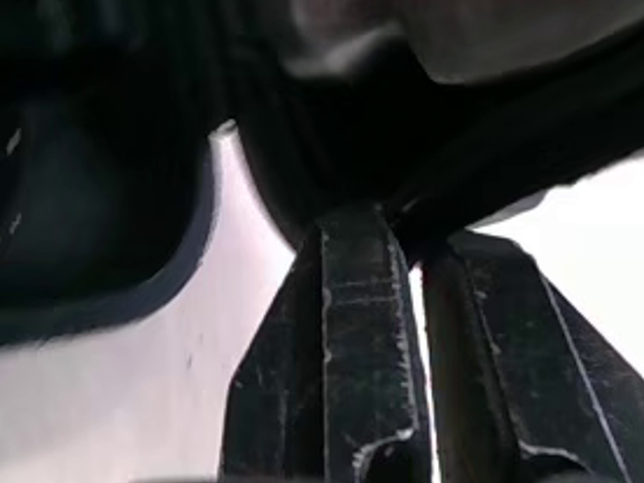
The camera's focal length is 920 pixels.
Prompt: What's the length of the vector from the spot at column 563, row 122 to the spot at column 264, row 59 in centimeters?
Response: 7.3 cm

Prompt: what's the gap in depth from the spot at column 346, row 278 to the spot at column 264, row 59
In centimeters, please.
Response: 7.1 cm

Prompt: how far away is the spot at column 8, row 318 from the spot at column 414, row 404
In centimeters, please.
Response: 7.4 cm

Prompt: How far from the camera would you say the spot at column 8, row 318 is in centimeters?
Response: 12.4 cm

Prompt: The spot at column 414, row 404 is how far from the camera in centimeters?
Response: 6.8 cm

Prompt: I'd like the distance from the camera to the spot at column 59, row 59. In centimeters, please.
Response: 15.6 cm

